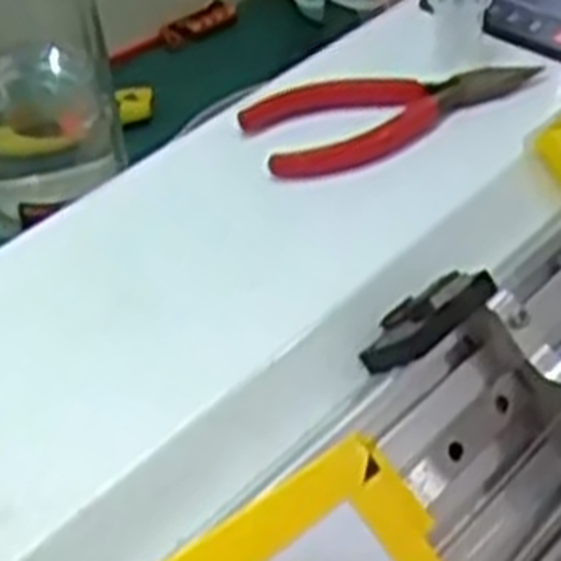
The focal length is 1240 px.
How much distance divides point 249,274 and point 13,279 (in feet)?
0.259

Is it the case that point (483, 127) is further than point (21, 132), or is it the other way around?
point (21, 132)

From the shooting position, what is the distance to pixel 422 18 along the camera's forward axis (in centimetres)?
50.8

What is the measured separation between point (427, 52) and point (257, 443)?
0.685ft

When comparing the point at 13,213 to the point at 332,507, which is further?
the point at 13,213

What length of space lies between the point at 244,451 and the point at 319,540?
62 millimetres

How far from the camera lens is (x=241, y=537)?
0.321 metres

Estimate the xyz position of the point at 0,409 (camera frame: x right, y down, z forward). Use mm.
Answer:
(-83, 38, 381)

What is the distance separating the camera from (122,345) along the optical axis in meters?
0.404

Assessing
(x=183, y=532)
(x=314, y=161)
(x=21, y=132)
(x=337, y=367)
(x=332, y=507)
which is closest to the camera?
(x=332, y=507)

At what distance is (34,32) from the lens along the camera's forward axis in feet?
2.094

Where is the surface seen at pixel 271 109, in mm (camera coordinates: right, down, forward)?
(-3, -67, 483)

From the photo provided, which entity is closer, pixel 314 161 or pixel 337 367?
pixel 337 367

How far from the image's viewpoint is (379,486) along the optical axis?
332 mm

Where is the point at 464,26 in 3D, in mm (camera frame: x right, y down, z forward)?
(76, -105, 503)

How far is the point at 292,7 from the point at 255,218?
399 millimetres

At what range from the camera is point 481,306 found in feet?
1.308

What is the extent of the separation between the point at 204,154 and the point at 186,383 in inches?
4.54

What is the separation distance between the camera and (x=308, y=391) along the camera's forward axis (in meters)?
0.397

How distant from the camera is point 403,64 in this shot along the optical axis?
0.526 meters

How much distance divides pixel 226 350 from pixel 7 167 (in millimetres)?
288

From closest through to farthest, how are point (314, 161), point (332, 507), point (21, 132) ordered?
point (332, 507) < point (314, 161) < point (21, 132)

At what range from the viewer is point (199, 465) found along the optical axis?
37.6 centimetres
